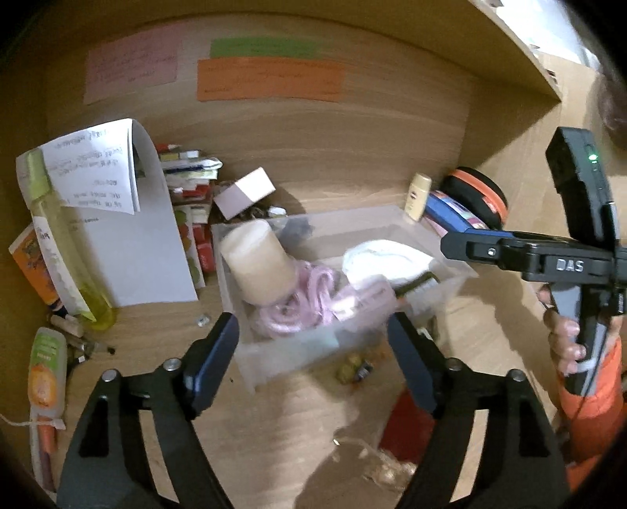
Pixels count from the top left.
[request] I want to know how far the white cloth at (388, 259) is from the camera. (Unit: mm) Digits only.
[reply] 259
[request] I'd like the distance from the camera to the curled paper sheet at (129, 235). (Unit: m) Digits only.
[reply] 0.192
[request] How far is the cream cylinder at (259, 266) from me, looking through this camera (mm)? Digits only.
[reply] 212
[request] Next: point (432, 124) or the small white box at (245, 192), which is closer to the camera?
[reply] small white box at (245, 192)
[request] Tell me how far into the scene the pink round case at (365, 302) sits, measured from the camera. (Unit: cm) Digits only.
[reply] 20.8
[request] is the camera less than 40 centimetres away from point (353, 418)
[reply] yes
